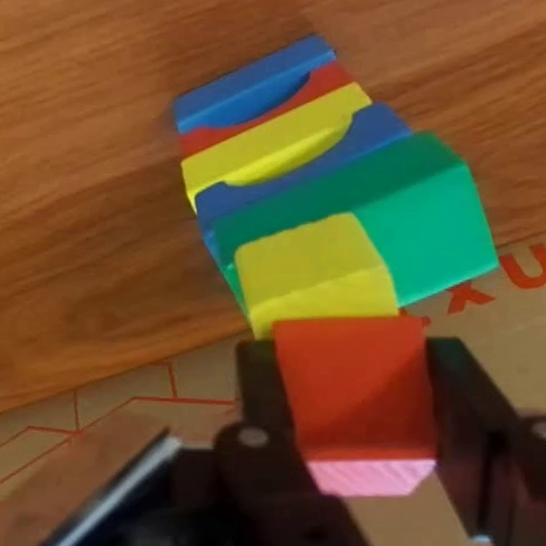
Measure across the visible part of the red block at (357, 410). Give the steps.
True size: about 3.4 cm
Opposite edges: (347, 318), (367, 496)
Size in the image = sqrt((367 - 347)^2 + (496 - 318)^2) = 179 px
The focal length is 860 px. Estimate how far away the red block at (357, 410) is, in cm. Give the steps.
Distance = focal length * true size / size in the image = 860 * 3.4 / 179 = 16.3 cm
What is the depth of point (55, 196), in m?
0.343
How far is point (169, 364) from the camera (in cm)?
39.8
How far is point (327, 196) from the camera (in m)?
0.214
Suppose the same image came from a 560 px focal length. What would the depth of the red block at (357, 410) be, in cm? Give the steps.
Distance = focal length * true size / size in the image = 560 * 3.4 / 179 = 10.6 cm
